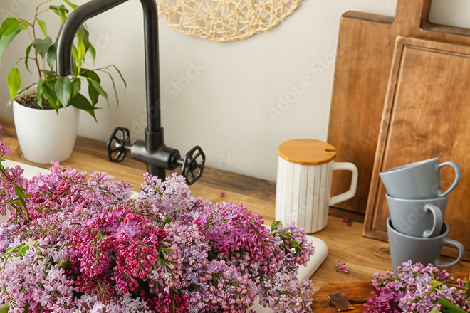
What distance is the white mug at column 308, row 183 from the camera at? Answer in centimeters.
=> About 177.5 cm.
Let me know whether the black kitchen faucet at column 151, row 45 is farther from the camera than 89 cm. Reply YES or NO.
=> YES
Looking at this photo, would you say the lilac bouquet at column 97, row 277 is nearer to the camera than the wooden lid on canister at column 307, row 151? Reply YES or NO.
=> YES
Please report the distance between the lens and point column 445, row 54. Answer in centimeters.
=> Somewhere near 165.5 cm.
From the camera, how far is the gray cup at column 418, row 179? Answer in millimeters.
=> It's about 1636 mm away.
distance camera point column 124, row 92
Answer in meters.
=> 2.068 m from the camera.
